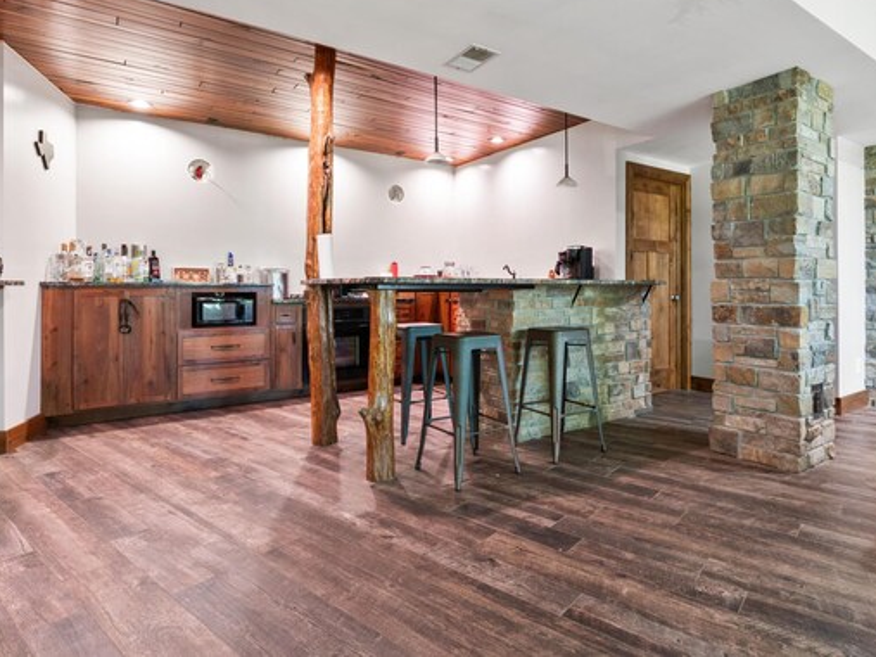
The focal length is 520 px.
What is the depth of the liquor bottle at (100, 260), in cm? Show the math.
Edges: (102, 243), (104, 283)
Real size ≈ 34.2 cm
Apparent size = sqrt((104 - 102)^2 + (283 - 243)^2) = 40 px
Distance from the camera = focal length * real size / apparent size = 520 * 34.2 / 40 = 444.6 cm
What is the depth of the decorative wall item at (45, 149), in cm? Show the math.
Edges: (40, 129), (49, 170)
Real size ≈ 33.4 cm
Apparent size = sqrt((49 - 40)^2 + (170 - 129)^2) = 42 px
Distance from the camera = focal length * real size / apparent size = 520 * 33.4 / 42 = 413.5 cm
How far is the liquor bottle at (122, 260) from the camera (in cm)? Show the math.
Edges: (121, 243), (123, 282)
Real size ≈ 35.1 cm
Apparent size = sqrt((123 - 121)^2 + (282 - 243)^2) = 39 px
Distance from the camera = focal length * real size / apparent size = 520 * 35.1 / 39 = 468.0 cm
